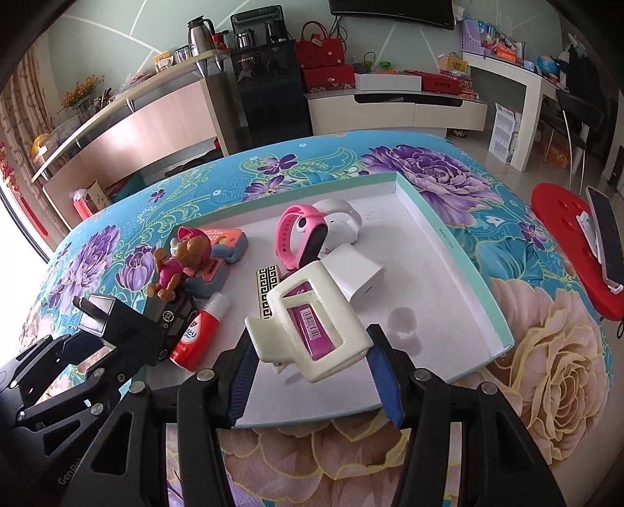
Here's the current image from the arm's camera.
(1) I'd like the distance from the camera to the tray at pixel (442, 299). No need to be exact.
Solution: Roughly 180 millimetres
(2) Compute the norm of the vector from the tray at pixel (442, 299) to point (334, 336). No need to be exact.
Solution: Roughly 128 millimetres
(3) what is distance of point (275, 376) to the camera
No need to be exact.
Solution: Roughly 165 millimetres
(4) In the actual world, point (275, 376) is how far from point (225, 96)? No need to be exact.
Solution: Roughly 1362 millimetres
(5) Is the gap between the camera and point (220, 118) smaller than 400 millimetres? Return a boolean.
Solution: False
(6) Compared with point (334, 336), is point (225, 96) closer to the camera? Return a boolean.
Solution: False
(7) Can you tell how far point (185, 348) is from the camera? No need to be exact.
Solution: Roughly 166 millimetres
